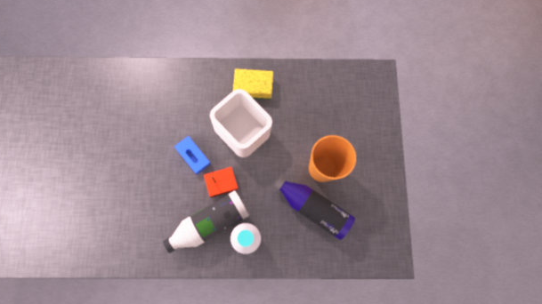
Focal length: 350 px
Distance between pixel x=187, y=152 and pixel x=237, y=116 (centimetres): 14 centimetres
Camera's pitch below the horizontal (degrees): 75°
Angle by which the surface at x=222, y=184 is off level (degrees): 0°
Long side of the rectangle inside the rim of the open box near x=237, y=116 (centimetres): 10 centimetres
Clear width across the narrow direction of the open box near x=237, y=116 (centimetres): 8 centimetres
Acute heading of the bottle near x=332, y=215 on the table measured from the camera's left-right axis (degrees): 34°
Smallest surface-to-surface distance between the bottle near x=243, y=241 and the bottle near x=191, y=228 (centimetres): 1 centimetre
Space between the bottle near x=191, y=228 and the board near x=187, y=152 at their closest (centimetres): 8 centimetres
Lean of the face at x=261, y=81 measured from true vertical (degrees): 90°
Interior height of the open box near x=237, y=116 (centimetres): 7 centimetres
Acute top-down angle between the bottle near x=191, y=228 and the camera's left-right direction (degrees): 31°
